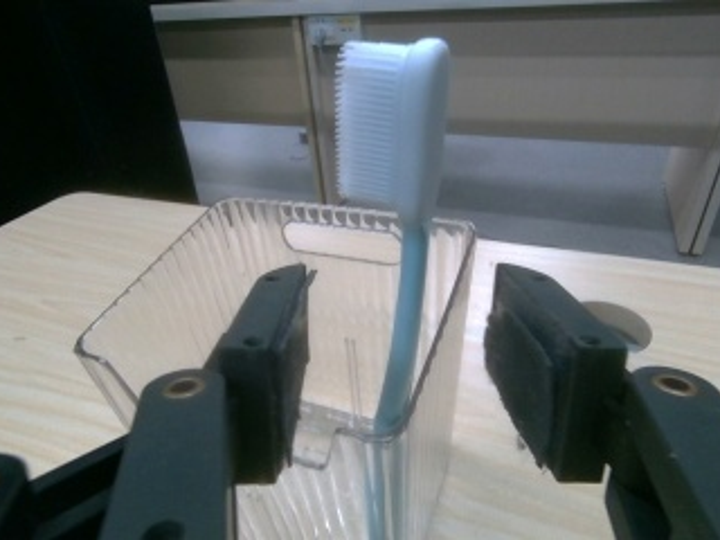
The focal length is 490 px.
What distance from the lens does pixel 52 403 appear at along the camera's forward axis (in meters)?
0.276

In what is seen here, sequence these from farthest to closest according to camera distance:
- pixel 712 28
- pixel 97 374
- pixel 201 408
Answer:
pixel 712 28 > pixel 97 374 > pixel 201 408

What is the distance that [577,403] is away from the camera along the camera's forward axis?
0.234 ft

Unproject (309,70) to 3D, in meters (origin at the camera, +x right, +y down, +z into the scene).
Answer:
(-0.169, -0.666, 1.631)

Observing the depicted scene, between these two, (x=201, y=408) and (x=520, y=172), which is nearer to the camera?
(x=201, y=408)

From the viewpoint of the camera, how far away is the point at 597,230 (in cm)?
158.6

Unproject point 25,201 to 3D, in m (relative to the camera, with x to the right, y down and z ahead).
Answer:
(-0.878, -0.181, 1.272)

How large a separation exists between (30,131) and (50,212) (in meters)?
0.962

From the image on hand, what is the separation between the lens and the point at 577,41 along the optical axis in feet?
4.059

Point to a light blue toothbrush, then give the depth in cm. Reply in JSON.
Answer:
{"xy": [394, 124], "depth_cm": 8.4}

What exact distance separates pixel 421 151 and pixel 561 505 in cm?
18.5

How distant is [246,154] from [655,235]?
1.941 meters

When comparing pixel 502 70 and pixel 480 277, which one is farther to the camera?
pixel 502 70

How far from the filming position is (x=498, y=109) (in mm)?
1417

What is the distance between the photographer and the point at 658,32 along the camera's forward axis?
1.158 m

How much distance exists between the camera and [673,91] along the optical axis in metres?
1.212

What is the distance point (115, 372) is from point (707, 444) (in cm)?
14.7

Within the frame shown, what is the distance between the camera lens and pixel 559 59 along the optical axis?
1278 mm
